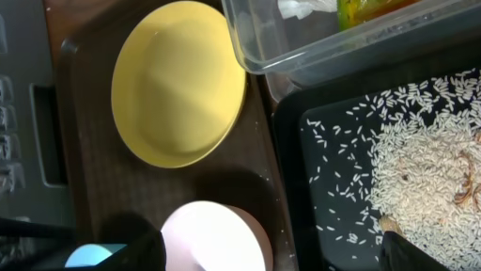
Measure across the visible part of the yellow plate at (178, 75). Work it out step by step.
Physical size ≈ 17.9 cm
Edges: (149, 15), (202, 157)
Apparent size = √((202 - 149)² + (157 - 15)²) = 152 px
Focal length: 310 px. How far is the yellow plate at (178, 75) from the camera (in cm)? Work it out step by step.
Depth = focal length · physical size / apparent size = 310 · 17.9 / 152 = 36.5 cm
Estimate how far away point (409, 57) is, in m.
0.25
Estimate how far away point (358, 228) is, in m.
0.27
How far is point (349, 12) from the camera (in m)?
0.26
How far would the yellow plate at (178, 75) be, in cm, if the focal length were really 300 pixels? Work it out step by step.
Depth = focal length · physical size / apparent size = 300 · 17.9 / 152 = 35.3 cm
